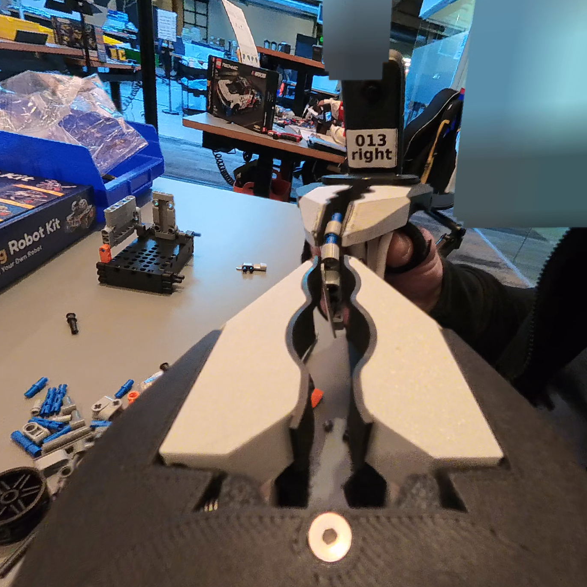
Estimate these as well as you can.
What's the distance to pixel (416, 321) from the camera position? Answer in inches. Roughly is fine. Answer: Its depth is about 4in.
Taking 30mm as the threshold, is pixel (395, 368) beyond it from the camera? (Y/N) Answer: Y.
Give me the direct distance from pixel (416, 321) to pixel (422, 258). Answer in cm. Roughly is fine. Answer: About 15cm.
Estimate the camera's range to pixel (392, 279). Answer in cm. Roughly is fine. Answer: That's 25cm.
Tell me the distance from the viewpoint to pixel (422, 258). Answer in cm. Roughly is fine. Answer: Pixel (422, 258) sits about 23cm away.
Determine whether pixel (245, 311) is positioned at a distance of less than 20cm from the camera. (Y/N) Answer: Y.
